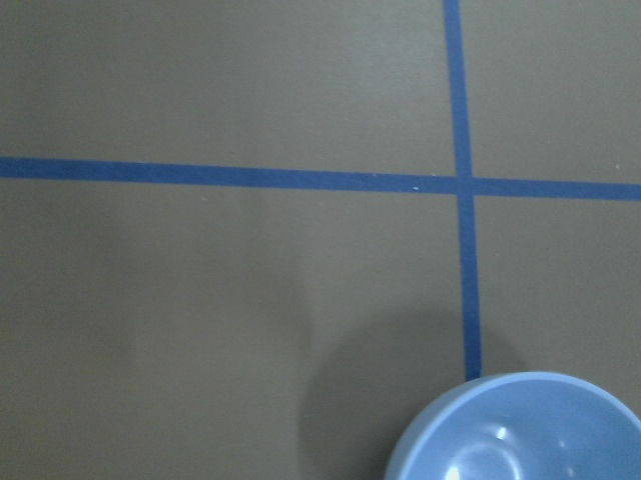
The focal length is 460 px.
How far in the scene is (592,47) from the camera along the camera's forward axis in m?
0.282

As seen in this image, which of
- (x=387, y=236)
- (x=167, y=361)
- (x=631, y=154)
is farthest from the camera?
(x=631, y=154)

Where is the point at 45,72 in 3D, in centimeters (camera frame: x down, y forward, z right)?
(-8.3, 22.7, -13.5)

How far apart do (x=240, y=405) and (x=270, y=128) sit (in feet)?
0.463

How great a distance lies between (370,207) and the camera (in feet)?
0.815

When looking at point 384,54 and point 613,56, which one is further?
point 613,56

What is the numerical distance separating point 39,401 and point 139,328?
54mm

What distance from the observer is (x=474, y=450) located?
23.5cm

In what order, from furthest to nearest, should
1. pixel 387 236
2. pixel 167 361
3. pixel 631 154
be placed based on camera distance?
pixel 631 154 > pixel 387 236 > pixel 167 361

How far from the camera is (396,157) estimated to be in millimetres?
254

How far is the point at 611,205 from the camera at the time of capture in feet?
0.899

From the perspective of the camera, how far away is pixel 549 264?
0.263 metres

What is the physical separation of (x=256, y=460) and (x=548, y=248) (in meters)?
0.194

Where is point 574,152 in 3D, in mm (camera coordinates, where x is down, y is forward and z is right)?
(-53, 273, 149)

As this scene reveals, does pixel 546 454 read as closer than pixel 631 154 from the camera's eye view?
Yes

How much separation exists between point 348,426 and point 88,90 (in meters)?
0.212

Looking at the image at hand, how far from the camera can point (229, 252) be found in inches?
9.20

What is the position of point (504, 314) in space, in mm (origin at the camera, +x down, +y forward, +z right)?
(40, 256, 101)

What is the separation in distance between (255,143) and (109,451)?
16.4 centimetres

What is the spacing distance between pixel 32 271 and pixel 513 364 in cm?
24.9

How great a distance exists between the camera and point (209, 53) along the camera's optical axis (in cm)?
24.2

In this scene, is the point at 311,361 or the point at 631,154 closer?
the point at 311,361

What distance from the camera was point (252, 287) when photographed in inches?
9.21
